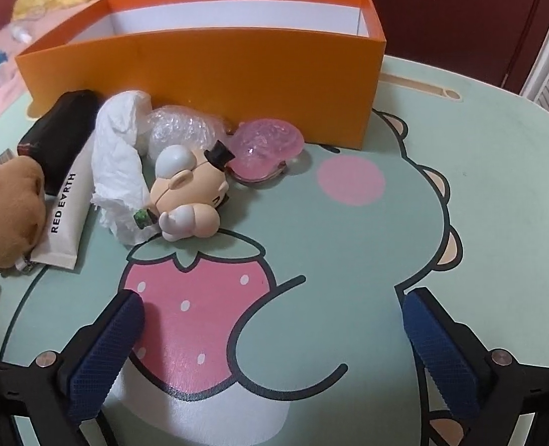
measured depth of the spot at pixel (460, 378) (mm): 65
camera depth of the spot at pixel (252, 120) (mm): 161
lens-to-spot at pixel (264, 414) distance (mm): 94
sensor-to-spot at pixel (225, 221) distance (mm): 141
